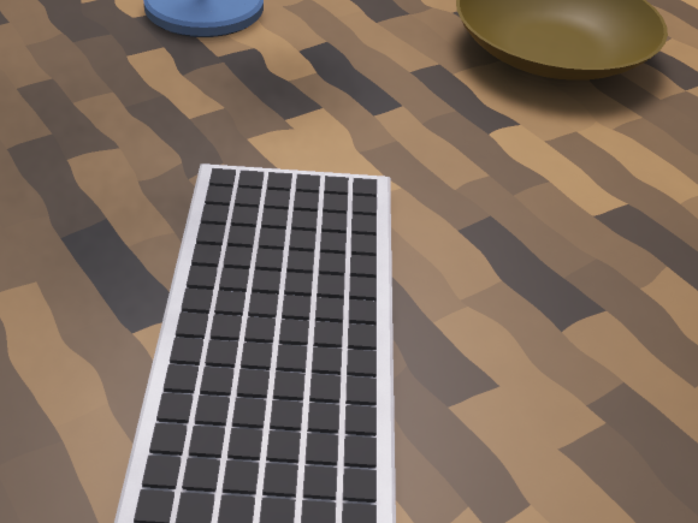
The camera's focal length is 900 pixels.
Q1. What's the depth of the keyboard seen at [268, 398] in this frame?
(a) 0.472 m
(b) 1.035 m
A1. (a) 0.472 m

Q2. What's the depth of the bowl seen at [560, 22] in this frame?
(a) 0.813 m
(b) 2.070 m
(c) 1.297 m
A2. (a) 0.813 m

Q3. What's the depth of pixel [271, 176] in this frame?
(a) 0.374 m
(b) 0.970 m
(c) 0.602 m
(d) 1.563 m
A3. (c) 0.602 m

